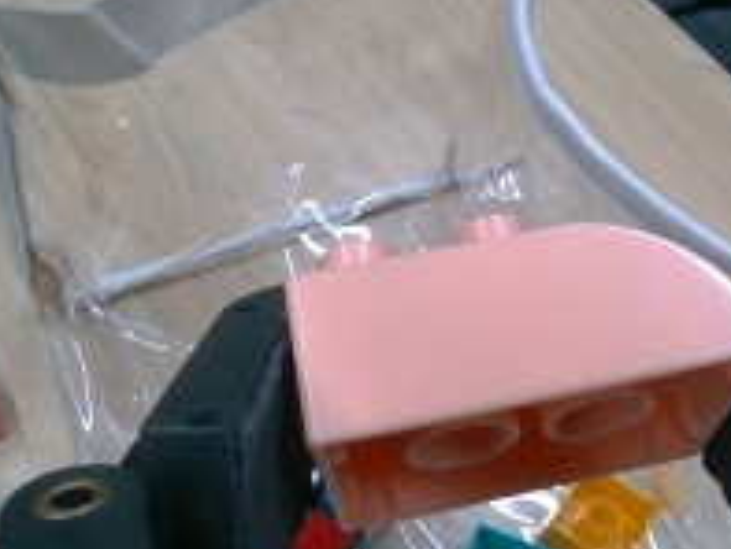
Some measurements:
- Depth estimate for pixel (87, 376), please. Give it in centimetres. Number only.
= 33.1
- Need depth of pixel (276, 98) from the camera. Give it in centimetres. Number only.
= 43.2
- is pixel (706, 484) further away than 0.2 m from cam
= Yes.
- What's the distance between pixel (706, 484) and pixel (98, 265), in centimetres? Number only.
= 27.4
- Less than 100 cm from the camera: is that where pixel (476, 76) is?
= Yes.
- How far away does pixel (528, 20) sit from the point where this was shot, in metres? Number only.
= 0.173
